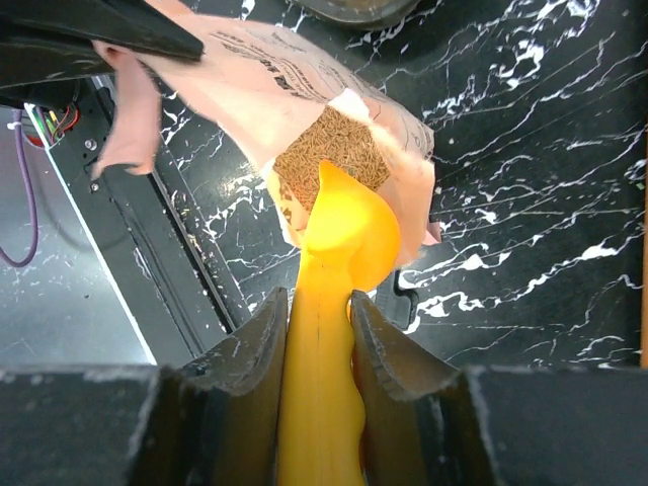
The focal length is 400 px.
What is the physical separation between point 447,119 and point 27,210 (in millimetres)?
575

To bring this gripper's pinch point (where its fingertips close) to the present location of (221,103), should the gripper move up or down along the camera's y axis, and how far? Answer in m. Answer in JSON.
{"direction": "up", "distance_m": 0.082}

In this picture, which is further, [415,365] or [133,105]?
[133,105]

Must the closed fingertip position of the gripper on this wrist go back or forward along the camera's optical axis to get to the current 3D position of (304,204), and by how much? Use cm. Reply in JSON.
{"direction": "forward", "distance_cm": 6.5}

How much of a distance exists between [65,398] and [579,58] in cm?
43.8

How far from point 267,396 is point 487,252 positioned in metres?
0.355

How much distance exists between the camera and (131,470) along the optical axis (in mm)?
32

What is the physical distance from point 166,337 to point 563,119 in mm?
511

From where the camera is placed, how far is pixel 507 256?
38.7 cm

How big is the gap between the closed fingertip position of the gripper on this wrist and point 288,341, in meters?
0.033

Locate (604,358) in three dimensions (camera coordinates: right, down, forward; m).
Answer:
(0.265, 0.107, 0.375)

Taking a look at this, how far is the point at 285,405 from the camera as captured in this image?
0.326 ft

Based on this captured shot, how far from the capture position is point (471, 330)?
1.336 feet

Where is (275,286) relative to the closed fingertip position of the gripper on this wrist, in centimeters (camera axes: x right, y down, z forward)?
(-5.9, 2.6, 31.6)

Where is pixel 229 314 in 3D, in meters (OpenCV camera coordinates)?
(-0.124, 0.084, 0.499)

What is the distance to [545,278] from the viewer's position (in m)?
0.380

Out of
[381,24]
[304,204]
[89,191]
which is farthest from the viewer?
[89,191]

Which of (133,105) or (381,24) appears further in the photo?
(381,24)

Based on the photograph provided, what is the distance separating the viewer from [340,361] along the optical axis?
11.1 centimetres

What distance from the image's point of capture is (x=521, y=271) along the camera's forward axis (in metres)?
0.386

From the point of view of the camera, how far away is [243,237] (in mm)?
469

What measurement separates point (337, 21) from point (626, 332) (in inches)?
15.18

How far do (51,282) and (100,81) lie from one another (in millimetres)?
292

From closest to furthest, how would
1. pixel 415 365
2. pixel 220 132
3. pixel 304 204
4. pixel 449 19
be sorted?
pixel 415 365, pixel 304 204, pixel 449 19, pixel 220 132

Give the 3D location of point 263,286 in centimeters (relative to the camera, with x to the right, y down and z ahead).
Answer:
(-7.6, 4.6, 47.0)

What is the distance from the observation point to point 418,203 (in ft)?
0.704

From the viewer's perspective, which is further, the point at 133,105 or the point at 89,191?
the point at 89,191
